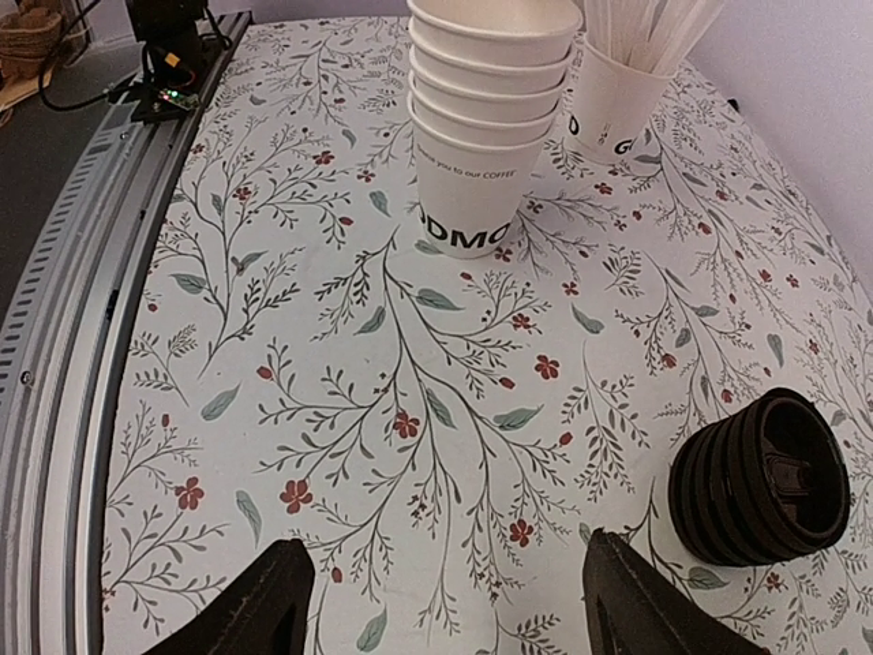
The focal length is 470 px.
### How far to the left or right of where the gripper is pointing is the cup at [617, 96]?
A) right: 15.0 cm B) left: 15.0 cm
A

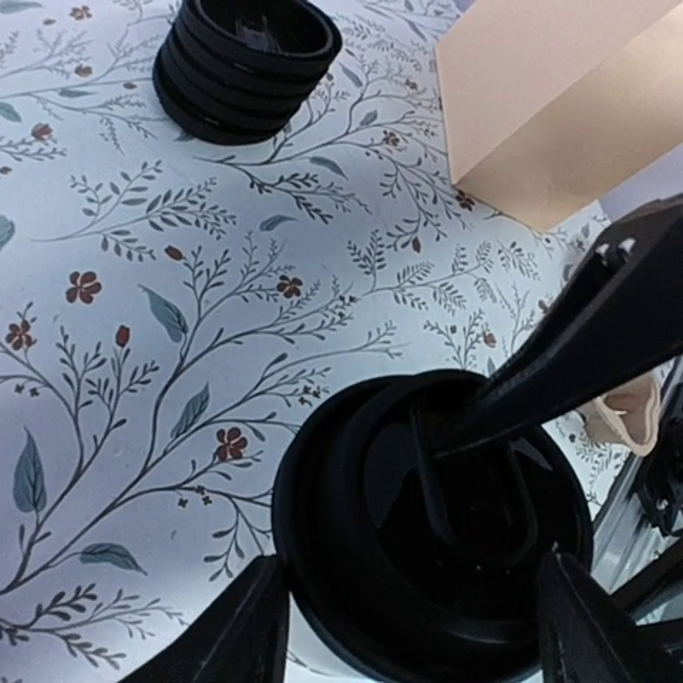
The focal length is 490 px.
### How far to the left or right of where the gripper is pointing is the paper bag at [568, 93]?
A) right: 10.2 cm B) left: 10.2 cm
A

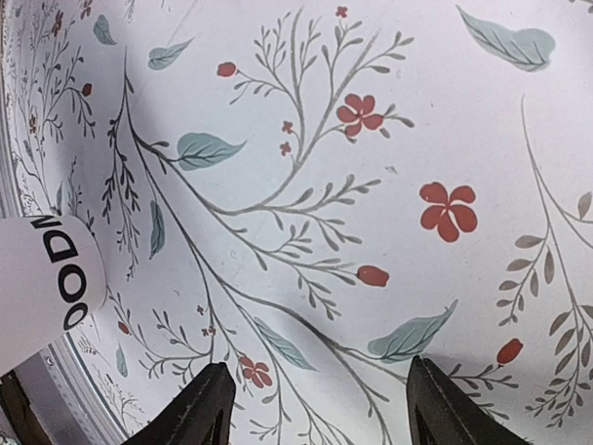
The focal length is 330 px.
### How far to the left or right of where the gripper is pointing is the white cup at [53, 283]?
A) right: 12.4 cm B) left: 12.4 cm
B

